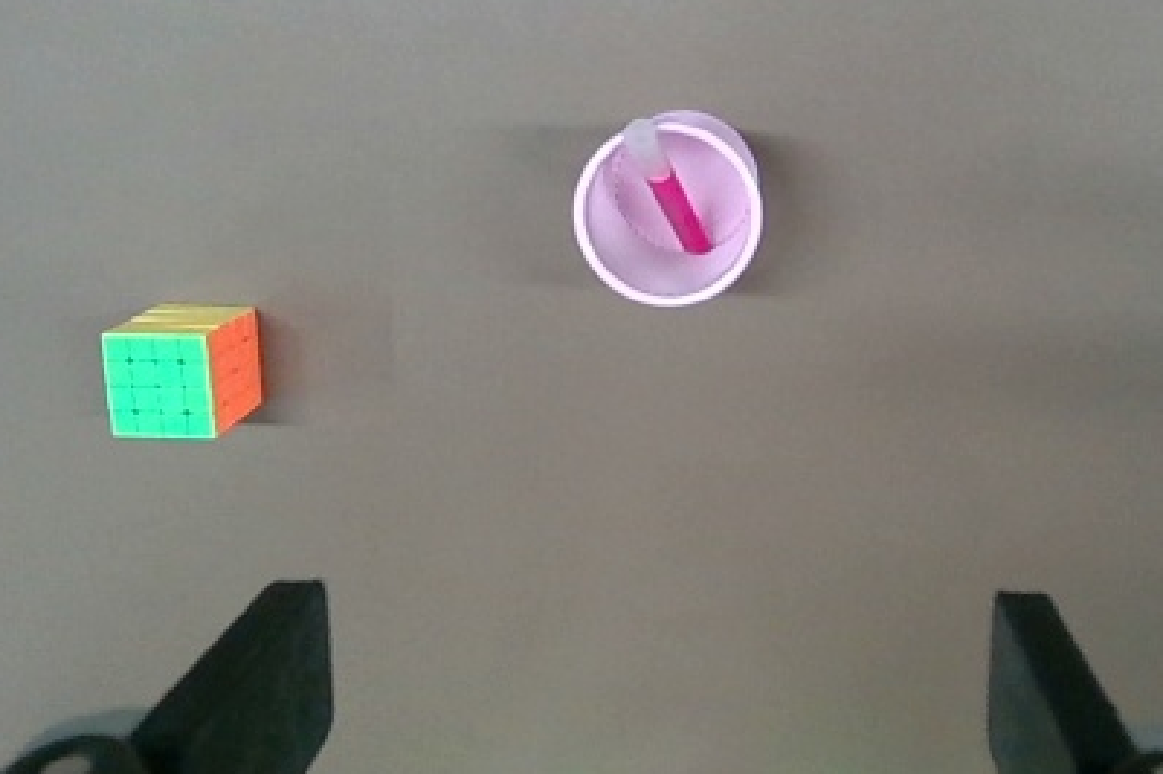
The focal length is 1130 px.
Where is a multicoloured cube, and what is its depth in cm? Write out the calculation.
Location: (184, 381)
Edges: (182, 305), (182, 436)
Size in pixels = 436 - 305 = 131 px
True size ≈ 7.4 cm
Depth = focal length × true size / size in pixels = 1130 × 7.4 / 131 = 63.8 cm
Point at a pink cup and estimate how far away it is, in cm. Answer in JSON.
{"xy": [627, 244], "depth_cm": 59.7}
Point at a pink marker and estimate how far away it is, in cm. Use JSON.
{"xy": [642, 134], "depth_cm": 53.1}
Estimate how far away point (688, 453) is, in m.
0.660
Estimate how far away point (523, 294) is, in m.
0.646
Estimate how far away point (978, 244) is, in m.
0.627
